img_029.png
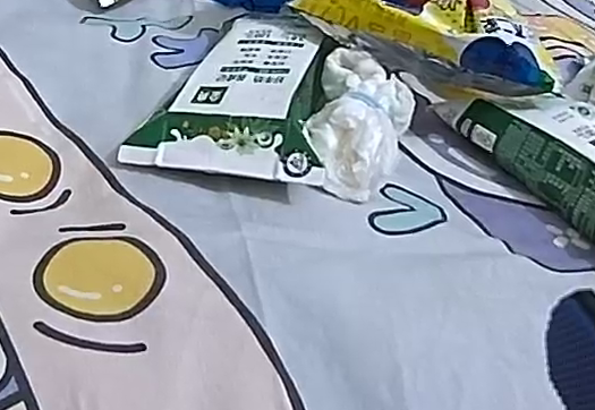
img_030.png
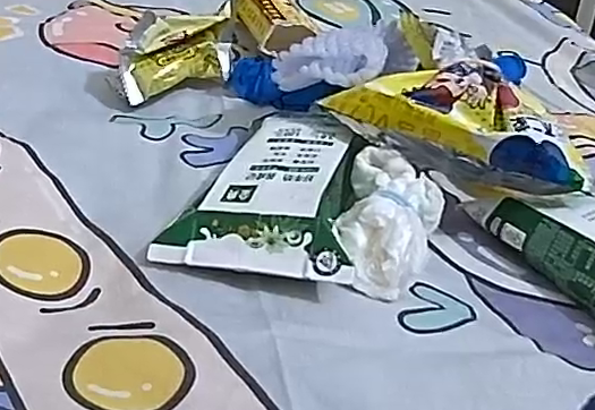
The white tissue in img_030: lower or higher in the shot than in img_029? Lower
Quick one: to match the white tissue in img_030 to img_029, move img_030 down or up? Up
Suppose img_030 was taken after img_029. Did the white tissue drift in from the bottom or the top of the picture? The top
